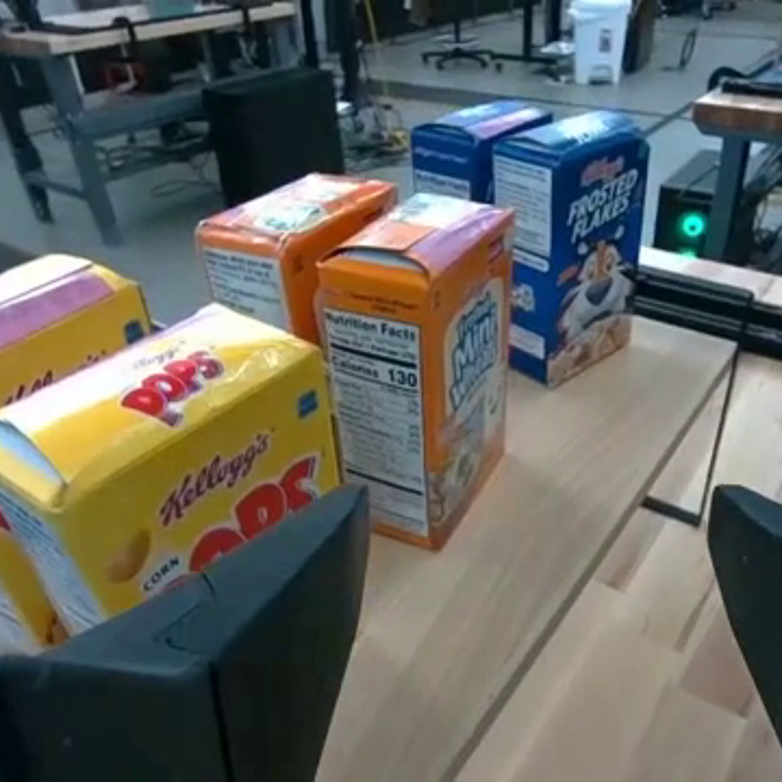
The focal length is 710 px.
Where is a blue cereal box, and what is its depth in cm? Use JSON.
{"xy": [574, 164], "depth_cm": 31.7}
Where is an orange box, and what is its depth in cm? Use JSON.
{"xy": [266, 242], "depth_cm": 24.1}
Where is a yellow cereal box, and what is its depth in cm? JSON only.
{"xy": [164, 455], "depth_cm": 15.3}
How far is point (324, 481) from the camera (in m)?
0.206
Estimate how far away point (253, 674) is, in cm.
6.7
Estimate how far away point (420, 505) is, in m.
0.268
